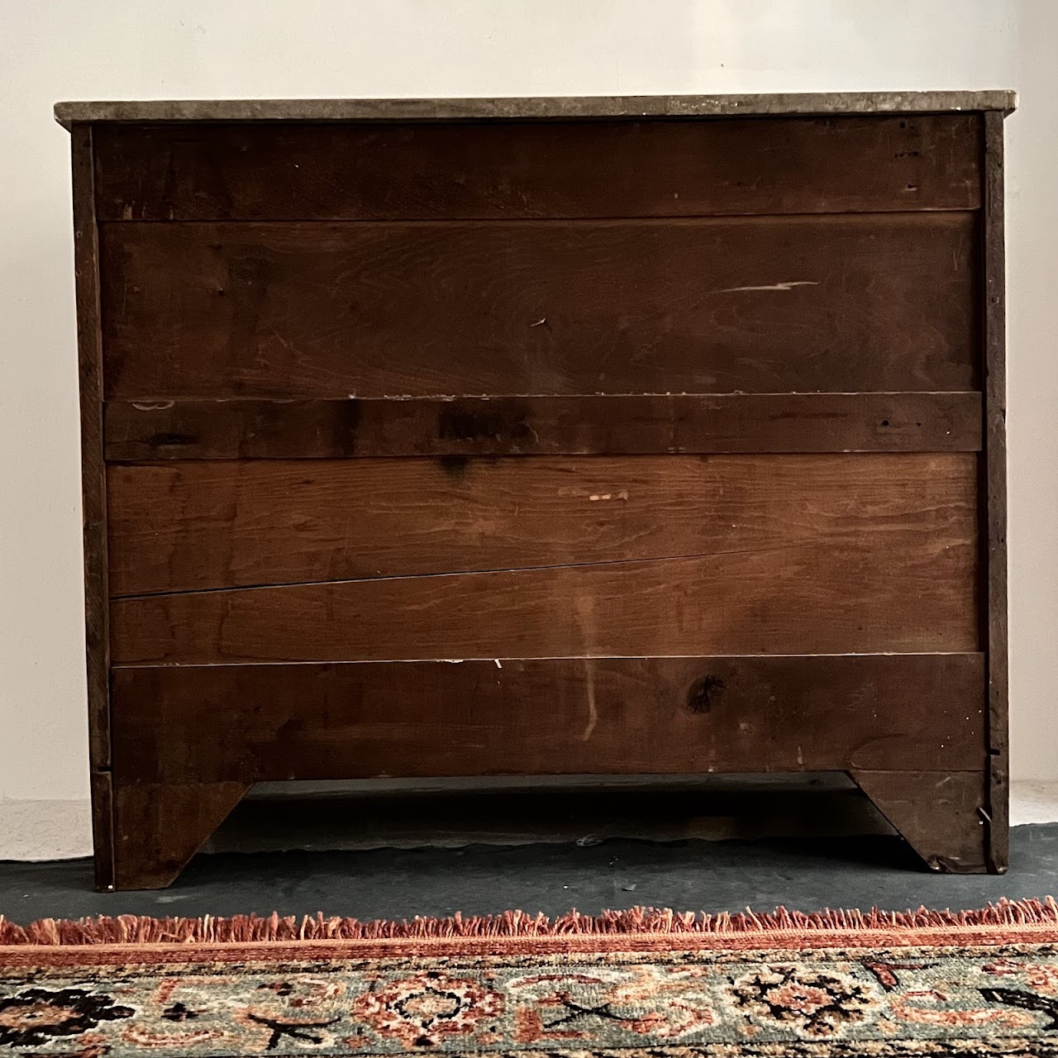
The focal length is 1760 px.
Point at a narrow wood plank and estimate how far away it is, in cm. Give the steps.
Location: (540, 172)
Edge pixels: (102, 172), (979, 159)
Apparent size = sqrt((979 - 102)^2 + (172 - 159)^2) = 877 px
True size ≈ 96.3 cm
Distance from the camera = focal length * true size / apparent size = 1760 * 96.3 / 877 = 193.3 cm
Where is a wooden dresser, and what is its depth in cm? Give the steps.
Location: (545, 446)
Edge pixels: (86, 454), (1004, 454)
Apparent size = 1004 - 86 = 918 px
True size ≈ 101.4 cm
Distance from the camera = focal length * true size / apparent size = 1760 * 101.4 / 918 = 194.4 cm
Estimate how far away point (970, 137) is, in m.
1.932
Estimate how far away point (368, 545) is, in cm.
194.0
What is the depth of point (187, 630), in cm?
193.6
